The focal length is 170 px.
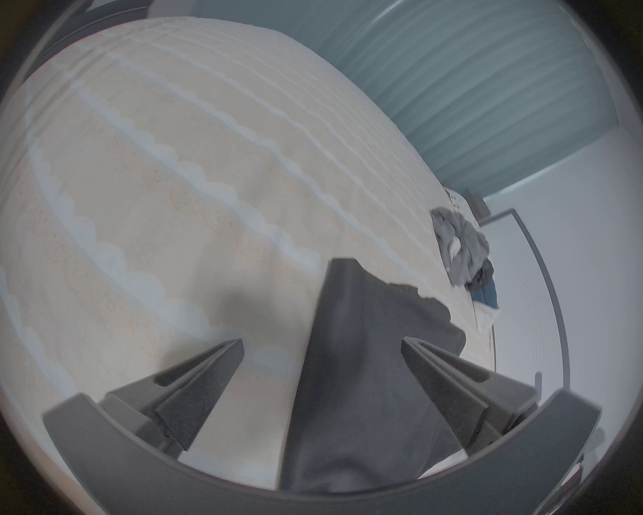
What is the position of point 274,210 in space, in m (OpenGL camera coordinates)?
(-0.036, 0.038, -0.132)

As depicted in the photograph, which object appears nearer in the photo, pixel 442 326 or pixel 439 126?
pixel 442 326

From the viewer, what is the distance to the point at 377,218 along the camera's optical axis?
8.93 inches

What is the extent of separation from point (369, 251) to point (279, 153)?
140 mm

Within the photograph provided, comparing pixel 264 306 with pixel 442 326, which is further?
pixel 442 326

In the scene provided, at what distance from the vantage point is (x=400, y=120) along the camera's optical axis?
102.1 centimetres

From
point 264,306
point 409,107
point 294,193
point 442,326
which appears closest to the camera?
point 264,306

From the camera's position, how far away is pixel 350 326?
0.125 m

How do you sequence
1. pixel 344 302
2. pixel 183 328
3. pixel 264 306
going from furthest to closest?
pixel 344 302
pixel 264 306
pixel 183 328

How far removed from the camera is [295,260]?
12.9 cm

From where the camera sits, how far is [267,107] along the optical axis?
17.0 cm

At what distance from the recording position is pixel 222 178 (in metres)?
0.112

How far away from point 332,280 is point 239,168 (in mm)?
118

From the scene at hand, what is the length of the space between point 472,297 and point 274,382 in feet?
2.417

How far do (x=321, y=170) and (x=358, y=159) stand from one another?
114mm

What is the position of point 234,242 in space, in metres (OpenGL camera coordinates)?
(-0.055, 0.010, -0.105)

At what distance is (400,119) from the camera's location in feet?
3.323

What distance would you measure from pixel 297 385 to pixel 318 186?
17.5 centimetres

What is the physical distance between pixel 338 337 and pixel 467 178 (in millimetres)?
1841

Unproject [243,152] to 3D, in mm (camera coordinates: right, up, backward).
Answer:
(-67, 92, -130)

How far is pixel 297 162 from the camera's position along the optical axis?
16.6 cm

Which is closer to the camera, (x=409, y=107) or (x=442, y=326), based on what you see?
(x=442, y=326)

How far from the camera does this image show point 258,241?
0.115 metres
